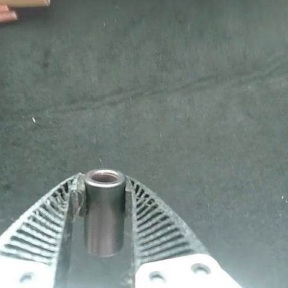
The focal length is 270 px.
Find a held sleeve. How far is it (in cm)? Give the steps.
Pixel: (104, 216)
Opposite edges: (105, 169), (105, 257)
Apparent span = 257 - 169 = 88 px
True span: about 4.2 cm
Distance = focal length * true span / apparent span = 270 * 4.2 / 88 = 12.9 cm
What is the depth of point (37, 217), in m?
0.100
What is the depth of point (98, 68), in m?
0.262
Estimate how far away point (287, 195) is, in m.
0.209
